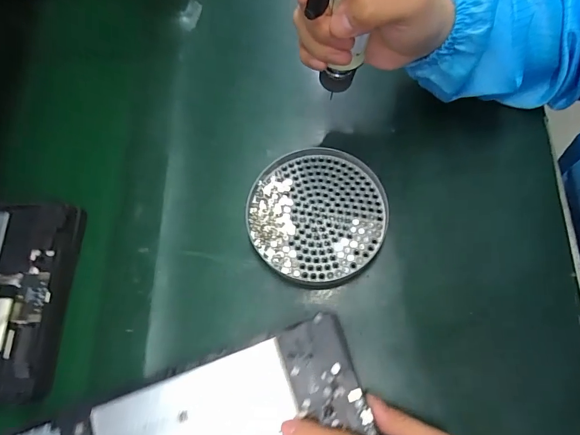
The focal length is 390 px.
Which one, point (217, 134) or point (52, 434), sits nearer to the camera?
point (52, 434)

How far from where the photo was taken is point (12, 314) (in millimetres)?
304

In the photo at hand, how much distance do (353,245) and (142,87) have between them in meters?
0.265

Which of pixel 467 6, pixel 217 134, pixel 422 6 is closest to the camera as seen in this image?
pixel 422 6

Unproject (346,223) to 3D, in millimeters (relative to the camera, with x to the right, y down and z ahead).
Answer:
(47, 5, 319)

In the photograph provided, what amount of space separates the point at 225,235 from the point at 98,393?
5.65 inches

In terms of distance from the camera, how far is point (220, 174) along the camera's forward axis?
1.156 feet

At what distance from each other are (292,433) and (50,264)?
22.3 cm

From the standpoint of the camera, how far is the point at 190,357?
0.287m

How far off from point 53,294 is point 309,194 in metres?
0.213

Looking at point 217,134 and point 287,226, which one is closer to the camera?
point 287,226

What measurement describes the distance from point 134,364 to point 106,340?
0.032 metres

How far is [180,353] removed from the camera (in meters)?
0.290

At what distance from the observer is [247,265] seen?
0.326 meters

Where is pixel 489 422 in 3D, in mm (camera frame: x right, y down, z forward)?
(149, 153, 280)

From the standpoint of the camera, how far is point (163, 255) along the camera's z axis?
331 mm

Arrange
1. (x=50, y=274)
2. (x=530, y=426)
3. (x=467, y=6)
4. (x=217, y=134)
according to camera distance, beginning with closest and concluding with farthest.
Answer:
(x=467, y=6)
(x=530, y=426)
(x=50, y=274)
(x=217, y=134)

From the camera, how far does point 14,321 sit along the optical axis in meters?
0.303

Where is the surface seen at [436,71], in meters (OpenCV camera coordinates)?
(0.111, -0.111, 0.288)

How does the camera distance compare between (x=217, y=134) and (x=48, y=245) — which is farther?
(x=217, y=134)

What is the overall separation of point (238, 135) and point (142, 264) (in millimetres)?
142

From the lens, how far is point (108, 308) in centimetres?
31.8

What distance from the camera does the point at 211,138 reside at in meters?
0.364
